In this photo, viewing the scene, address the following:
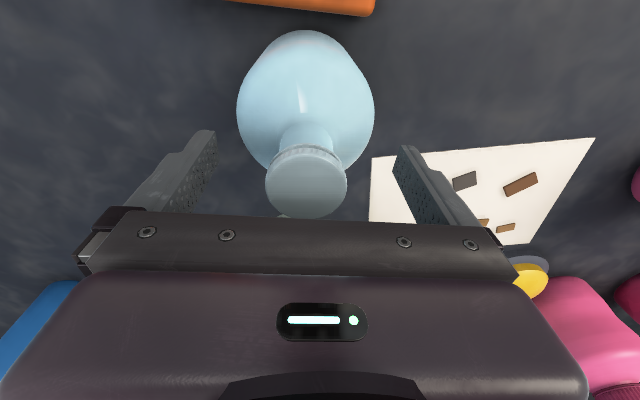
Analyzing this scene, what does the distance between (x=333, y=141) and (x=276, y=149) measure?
28 mm

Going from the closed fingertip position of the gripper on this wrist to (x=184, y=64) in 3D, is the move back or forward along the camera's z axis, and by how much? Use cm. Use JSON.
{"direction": "forward", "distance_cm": 2.0}

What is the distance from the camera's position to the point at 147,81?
7.36 inches

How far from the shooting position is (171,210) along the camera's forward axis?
10.2 centimetres

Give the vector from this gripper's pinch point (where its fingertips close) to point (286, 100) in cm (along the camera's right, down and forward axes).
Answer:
(-0.9, -1.5, -4.5)

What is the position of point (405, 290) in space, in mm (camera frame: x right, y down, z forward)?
(20, 22, 62)

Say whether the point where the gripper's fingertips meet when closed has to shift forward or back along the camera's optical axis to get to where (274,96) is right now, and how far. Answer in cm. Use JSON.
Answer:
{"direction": "back", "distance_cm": 4.4}

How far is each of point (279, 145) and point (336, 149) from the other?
2.8cm

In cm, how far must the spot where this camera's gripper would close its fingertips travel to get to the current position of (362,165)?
9.0

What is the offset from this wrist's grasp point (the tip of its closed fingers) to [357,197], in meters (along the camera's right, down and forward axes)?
(0.045, 0.027, 0.101)

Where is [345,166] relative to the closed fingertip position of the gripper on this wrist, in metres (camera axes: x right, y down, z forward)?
(0.021, 0.010, -0.011)

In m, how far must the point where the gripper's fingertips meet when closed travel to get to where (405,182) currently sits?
0.060

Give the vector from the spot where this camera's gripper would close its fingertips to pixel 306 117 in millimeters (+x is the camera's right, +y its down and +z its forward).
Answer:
(0, -7, -47)

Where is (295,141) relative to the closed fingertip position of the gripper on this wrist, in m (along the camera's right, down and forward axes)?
(-0.003, 0.007, -0.062)

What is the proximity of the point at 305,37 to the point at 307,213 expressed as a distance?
9.9 cm

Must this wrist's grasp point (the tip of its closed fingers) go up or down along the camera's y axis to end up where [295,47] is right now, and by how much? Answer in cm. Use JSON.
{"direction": "up", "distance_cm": 4.0}

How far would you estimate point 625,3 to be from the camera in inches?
6.68

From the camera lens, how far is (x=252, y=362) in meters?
0.047

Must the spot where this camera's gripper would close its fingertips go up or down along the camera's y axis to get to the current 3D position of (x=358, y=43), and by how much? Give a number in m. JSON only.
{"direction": "up", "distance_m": 0.078}

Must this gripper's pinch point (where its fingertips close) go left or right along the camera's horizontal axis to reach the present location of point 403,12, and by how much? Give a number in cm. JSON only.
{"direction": "right", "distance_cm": 6.1}
